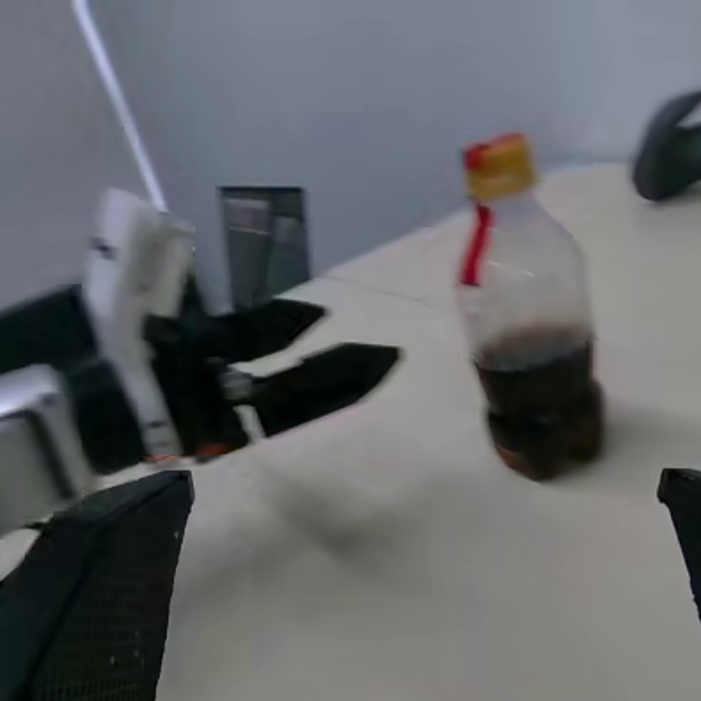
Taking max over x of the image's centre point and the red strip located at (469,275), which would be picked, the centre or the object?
the object
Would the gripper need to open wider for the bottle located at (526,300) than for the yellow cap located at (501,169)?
yes
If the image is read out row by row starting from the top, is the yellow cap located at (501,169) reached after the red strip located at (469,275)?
no
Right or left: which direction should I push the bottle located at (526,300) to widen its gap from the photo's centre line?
right
